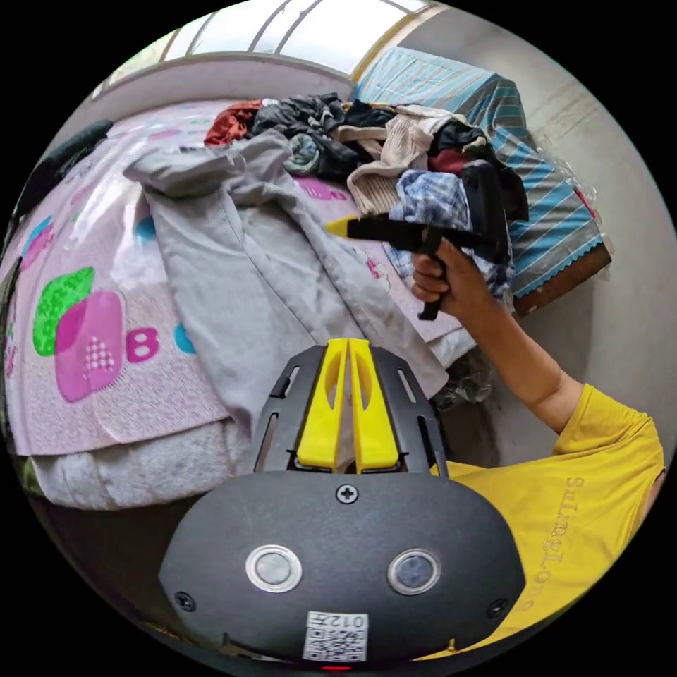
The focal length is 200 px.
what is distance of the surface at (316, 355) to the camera Looks like 107 mm.
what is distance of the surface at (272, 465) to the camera Looks like 58 mm.
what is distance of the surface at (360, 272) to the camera Looks like 331 mm.
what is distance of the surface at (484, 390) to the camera Looks like 1394 mm.
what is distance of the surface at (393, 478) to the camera Looks like 50 mm.
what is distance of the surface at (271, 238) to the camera Looks like 311 mm.
